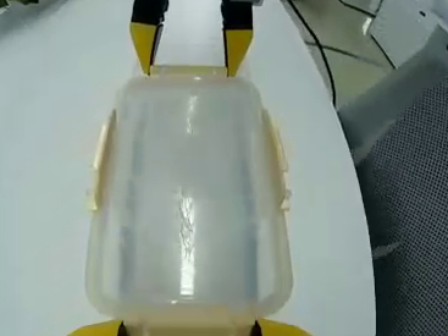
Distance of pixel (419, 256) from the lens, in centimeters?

20.4 cm

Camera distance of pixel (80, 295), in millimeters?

165 mm

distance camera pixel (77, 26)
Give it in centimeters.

35.6 cm

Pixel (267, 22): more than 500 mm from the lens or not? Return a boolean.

false

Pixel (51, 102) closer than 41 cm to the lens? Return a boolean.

true

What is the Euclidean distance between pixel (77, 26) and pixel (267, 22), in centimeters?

33.6 cm

